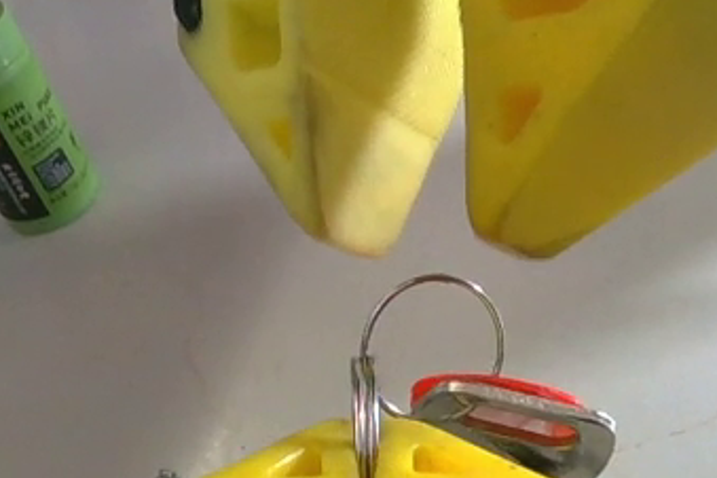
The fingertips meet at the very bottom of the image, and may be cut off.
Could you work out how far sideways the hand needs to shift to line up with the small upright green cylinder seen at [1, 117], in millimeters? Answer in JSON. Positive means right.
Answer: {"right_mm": -160}
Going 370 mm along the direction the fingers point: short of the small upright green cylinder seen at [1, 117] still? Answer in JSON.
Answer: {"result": false}
